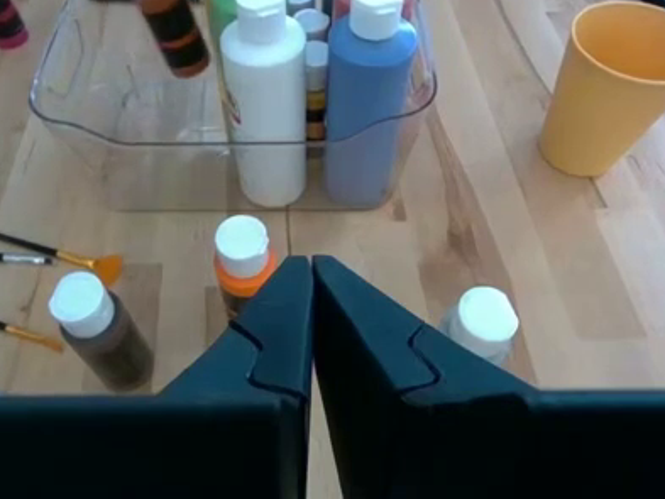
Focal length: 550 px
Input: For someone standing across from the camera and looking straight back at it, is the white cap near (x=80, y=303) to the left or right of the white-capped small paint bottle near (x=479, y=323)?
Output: right
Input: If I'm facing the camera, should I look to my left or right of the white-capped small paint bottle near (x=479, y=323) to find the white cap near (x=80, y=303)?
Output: right
